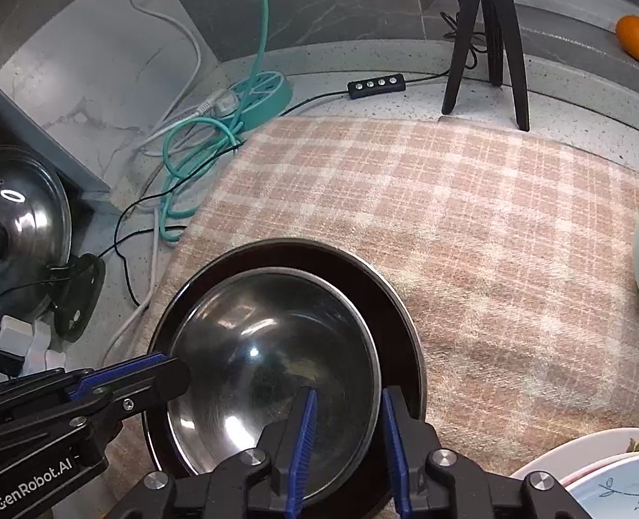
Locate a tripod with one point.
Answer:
(493, 37)

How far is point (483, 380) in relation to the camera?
15.5cm

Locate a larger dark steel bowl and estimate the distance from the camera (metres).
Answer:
(388,305), 0.126 metres

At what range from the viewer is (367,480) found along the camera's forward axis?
0.339 feet

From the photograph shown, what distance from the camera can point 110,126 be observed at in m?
0.36

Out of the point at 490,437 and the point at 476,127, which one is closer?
the point at 490,437

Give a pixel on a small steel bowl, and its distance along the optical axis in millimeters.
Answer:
(268, 367), 158 millimeters

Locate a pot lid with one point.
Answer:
[11, 231]

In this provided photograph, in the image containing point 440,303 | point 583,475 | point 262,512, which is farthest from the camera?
point 440,303

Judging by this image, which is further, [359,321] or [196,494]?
[359,321]

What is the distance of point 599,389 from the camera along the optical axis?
12.3 centimetres

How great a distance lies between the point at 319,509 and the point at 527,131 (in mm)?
360

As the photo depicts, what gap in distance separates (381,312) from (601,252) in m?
0.17

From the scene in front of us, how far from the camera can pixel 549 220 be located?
0.18 metres

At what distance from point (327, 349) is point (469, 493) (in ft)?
0.32

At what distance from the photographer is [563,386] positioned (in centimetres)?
13.4

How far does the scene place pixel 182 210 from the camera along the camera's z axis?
0.37m

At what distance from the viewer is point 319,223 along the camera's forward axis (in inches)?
9.62

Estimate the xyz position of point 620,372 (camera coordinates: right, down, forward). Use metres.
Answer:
(0.179, 0.058, 0.120)

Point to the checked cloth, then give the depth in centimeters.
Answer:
[503,200], 20.4 centimeters

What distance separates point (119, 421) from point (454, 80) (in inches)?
14.43

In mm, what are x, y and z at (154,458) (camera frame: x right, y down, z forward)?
(-87, 95, 126)
